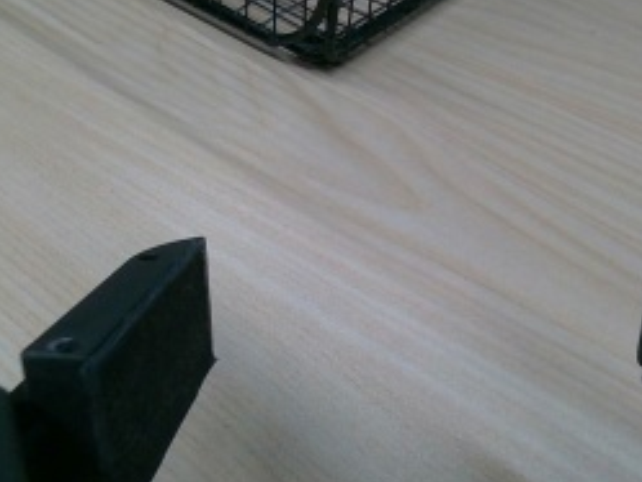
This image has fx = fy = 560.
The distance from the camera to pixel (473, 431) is 0.121 m.
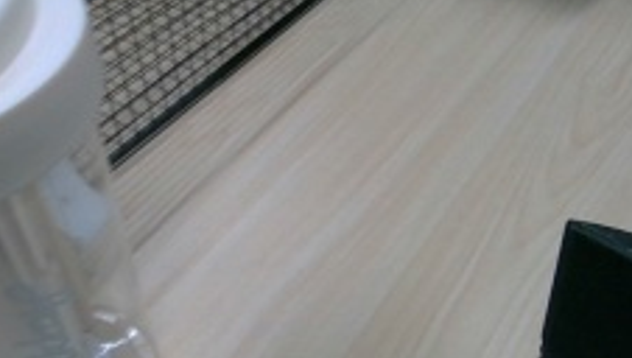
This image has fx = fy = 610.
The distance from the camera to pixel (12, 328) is 0.158 m.
